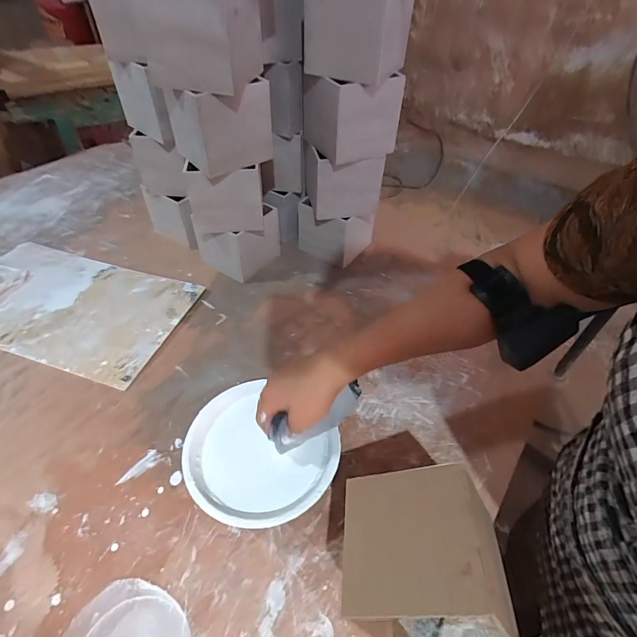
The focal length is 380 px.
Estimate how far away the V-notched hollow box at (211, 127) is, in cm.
55.8
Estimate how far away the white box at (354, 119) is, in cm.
57.0
